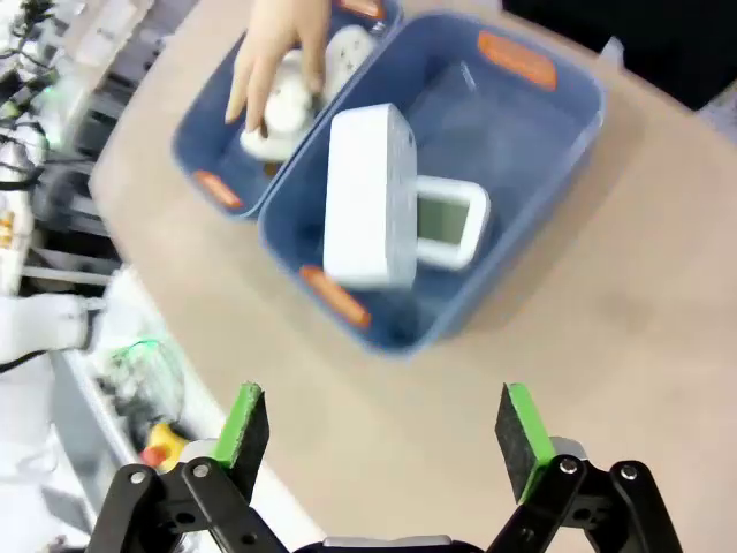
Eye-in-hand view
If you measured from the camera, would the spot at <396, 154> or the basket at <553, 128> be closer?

spot at <396, 154>

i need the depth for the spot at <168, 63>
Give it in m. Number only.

0.681

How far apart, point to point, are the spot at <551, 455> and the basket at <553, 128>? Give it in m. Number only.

0.338

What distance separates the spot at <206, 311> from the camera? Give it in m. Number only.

0.538

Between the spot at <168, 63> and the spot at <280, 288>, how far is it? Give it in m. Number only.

0.569

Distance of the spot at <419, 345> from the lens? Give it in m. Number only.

0.295

